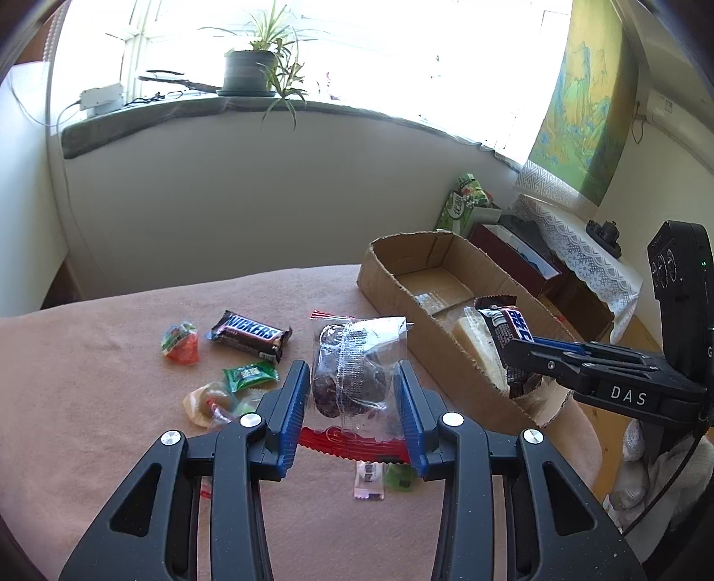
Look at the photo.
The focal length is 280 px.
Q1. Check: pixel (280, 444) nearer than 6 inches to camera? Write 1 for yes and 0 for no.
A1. 1

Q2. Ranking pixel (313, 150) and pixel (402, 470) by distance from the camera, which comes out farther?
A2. Pixel (313, 150) is farther.

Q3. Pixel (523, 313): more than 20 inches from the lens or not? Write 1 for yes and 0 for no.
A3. 0

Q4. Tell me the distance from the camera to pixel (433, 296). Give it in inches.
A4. Estimated at 13.5 inches.

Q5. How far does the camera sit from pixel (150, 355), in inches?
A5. About 7.9 inches.

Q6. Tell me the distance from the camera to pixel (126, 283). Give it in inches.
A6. Roughly 22.0 inches from the viewpoint.

